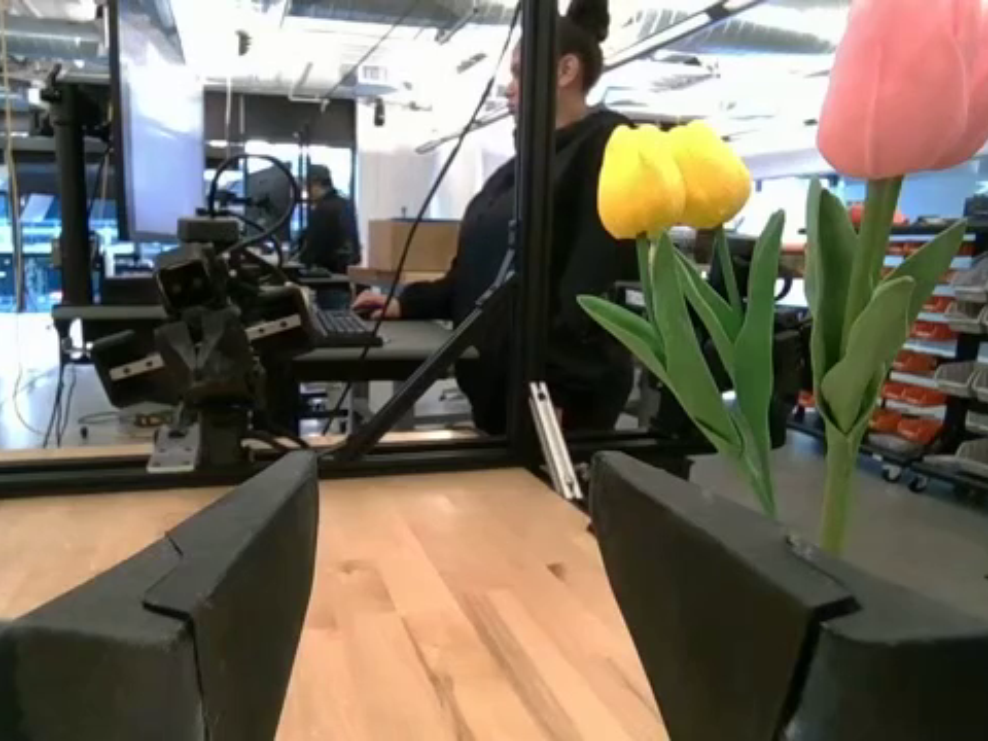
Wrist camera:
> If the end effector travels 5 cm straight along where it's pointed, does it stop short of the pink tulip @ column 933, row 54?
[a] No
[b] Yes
b
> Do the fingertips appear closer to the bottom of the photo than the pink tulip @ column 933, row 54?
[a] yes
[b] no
a
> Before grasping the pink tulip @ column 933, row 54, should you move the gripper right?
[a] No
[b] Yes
b
